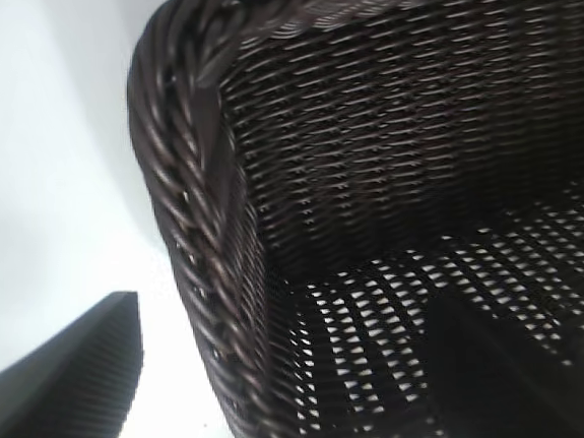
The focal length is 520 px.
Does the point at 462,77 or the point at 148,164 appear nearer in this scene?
the point at 148,164

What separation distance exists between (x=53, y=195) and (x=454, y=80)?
19.6 cm

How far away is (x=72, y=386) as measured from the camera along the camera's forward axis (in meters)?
0.081

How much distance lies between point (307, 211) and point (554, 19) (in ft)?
0.508

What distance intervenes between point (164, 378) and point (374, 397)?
4.65 inches

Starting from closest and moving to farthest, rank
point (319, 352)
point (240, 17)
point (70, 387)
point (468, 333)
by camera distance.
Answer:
point (70, 387)
point (468, 333)
point (240, 17)
point (319, 352)

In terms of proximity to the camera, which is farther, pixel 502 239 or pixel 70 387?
pixel 502 239

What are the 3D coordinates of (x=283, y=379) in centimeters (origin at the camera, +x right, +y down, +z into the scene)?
(-0.3, 6.5, 21.4)

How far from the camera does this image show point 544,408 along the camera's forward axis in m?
0.078

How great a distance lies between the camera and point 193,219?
144mm

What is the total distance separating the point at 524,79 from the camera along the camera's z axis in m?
0.269

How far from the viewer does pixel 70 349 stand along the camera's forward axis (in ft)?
0.290

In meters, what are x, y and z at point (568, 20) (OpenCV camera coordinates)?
(0.138, -0.099, 0.263)

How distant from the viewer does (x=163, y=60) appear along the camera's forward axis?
12.7cm

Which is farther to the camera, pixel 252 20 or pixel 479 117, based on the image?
pixel 479 117

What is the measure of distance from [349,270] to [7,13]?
19.6cm

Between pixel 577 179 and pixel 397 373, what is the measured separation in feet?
0.540

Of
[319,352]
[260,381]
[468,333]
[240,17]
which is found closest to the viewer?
[468,333]

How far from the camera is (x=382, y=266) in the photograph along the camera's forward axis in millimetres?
286

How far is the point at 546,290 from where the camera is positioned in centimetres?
25.9

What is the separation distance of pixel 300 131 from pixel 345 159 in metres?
0.028

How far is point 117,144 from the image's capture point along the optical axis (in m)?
0.229

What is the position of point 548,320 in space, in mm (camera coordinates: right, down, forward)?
(118, 46, 245)
